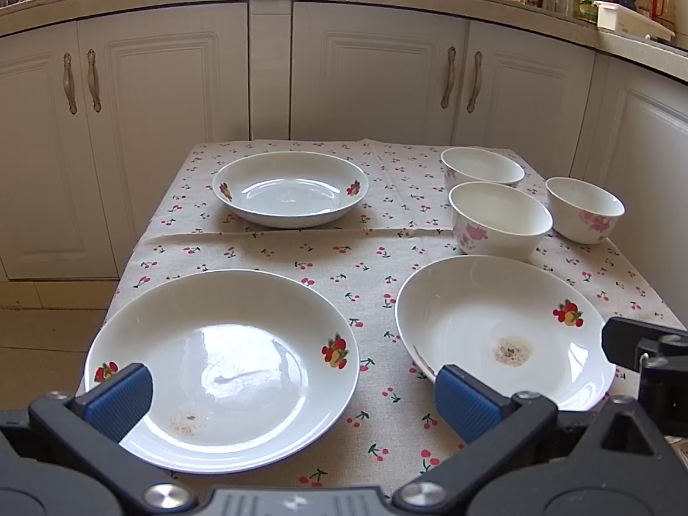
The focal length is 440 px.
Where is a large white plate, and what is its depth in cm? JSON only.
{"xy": [278, 189], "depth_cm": 54.8}
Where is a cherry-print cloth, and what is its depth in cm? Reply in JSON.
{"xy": [389, 435], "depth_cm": 25.9}
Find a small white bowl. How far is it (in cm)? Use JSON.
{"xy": [584, 211], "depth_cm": 40.8}
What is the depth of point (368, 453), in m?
0.248
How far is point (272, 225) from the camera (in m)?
0.447
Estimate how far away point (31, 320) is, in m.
1.121
